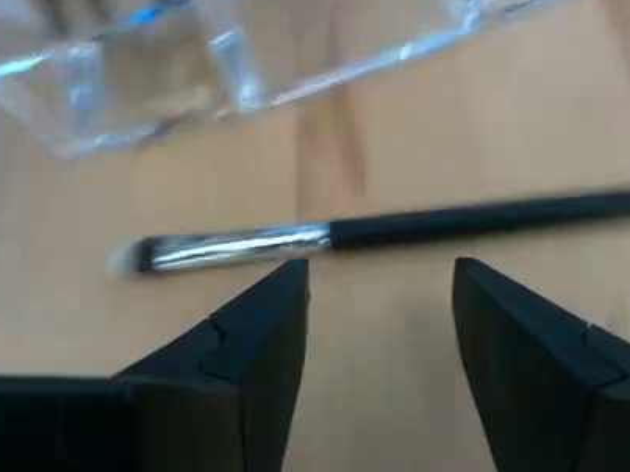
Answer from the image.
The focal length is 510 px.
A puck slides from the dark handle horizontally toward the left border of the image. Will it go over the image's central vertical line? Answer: yes
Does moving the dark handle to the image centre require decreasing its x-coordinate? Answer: yes
